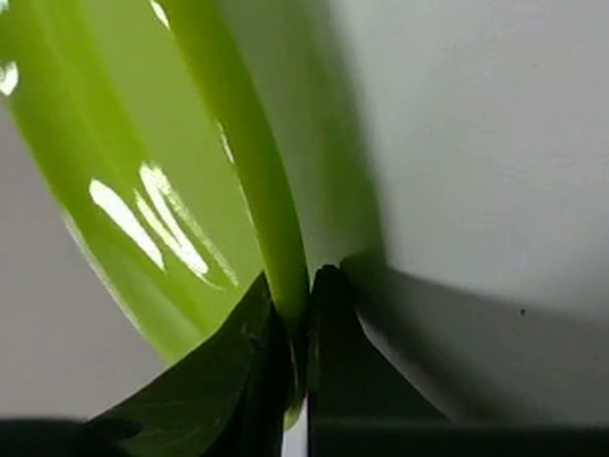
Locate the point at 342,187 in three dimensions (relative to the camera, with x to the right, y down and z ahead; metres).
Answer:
(0.006, -0.007, 0.132)

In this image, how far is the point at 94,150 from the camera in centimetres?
23.1

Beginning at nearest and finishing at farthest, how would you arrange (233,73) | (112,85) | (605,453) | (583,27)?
(605,453) < (583,27) < (233,73) < (112,85)

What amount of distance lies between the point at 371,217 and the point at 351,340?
24 mm

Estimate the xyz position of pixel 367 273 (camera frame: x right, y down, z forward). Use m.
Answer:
(0.011, 0.008, 0.136)

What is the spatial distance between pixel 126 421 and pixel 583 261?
0.149ft

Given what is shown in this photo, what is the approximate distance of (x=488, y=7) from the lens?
0.071 meters

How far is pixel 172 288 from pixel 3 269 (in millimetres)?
325

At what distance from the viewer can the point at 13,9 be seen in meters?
0.223

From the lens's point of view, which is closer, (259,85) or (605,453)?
(605,453)

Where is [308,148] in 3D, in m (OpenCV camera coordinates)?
(0.001, -0.015, 0.143)

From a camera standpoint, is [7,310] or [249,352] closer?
[249,352]

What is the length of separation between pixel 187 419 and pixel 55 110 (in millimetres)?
174

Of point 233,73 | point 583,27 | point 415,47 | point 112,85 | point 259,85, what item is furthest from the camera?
point 112,85

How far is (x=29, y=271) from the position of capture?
1.678 feet

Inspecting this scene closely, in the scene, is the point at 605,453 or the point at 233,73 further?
the point at 233,73

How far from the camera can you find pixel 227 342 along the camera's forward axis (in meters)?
0.106

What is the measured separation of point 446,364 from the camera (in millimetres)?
114

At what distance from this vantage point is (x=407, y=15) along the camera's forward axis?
0.088 metres

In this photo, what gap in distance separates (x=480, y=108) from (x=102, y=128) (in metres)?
0.164

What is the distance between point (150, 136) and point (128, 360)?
36.9cm

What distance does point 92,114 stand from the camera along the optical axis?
22.5 cm

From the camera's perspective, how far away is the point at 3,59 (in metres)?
0.232
